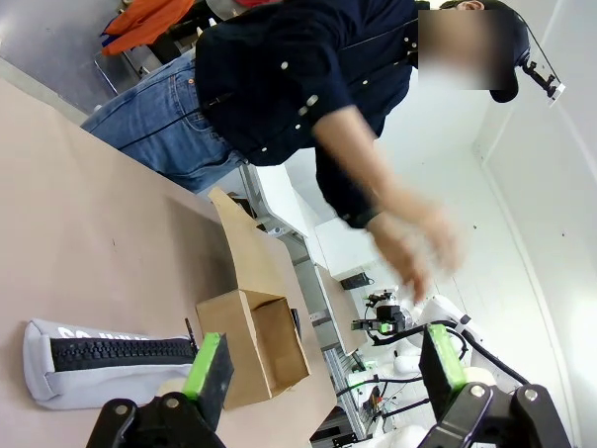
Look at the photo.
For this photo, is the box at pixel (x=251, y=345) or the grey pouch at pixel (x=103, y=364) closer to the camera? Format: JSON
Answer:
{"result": "grey pouch"}
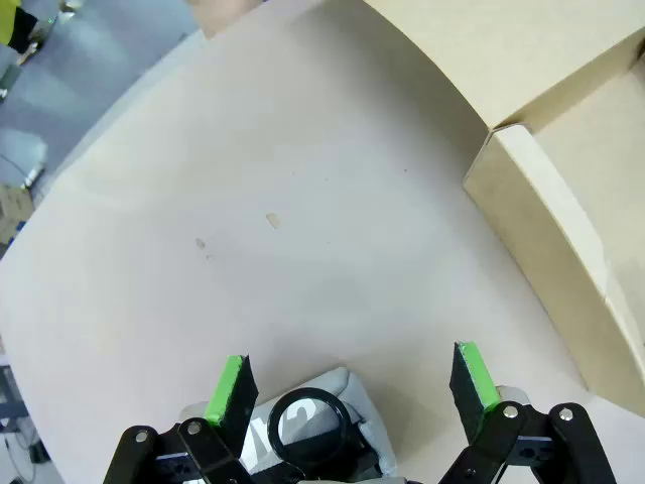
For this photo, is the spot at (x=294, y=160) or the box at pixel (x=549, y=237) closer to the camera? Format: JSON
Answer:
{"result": "box at pixel (x=549, y=237)"}
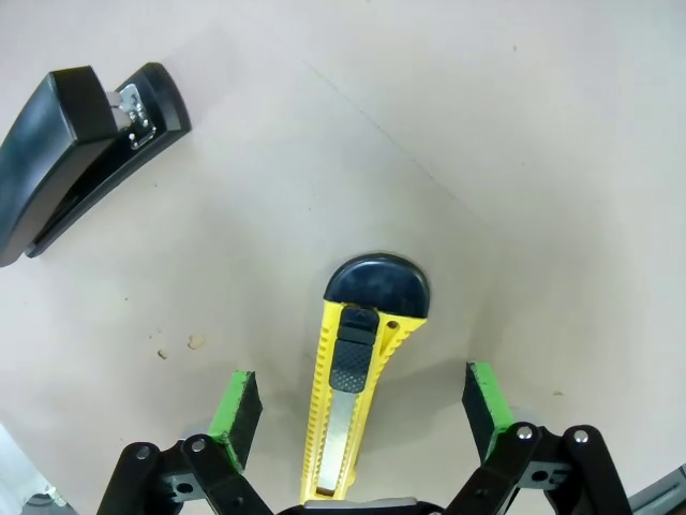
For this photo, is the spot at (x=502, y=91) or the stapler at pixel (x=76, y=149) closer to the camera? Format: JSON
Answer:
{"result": "stapler at pixel (x=76, y=149)"}
